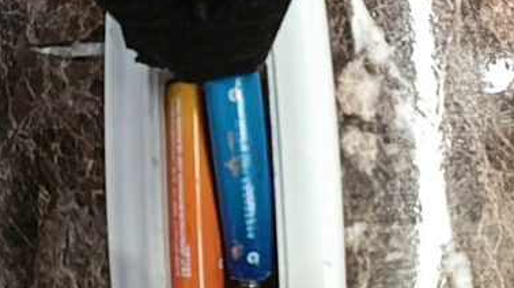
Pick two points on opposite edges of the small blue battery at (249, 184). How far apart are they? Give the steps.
Actual span ≈ 1.0 cm
Endpoints: (217, 189), (271, 182)
Apparent span = √((271 - 217)² + (189 - 182)²) = 54 px
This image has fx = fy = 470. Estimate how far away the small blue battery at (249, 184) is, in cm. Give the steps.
Depth = focal length × actual span / apparent span = 470 × 1.0 / 54 = 8.7 cm
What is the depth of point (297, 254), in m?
0.083
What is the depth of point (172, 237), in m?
0.086
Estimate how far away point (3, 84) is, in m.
0.117
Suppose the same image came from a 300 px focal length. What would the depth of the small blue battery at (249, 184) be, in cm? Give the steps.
Depth = focal length × actual span / apparent span = 300 × 1.0 / 54 = 5.6 cm
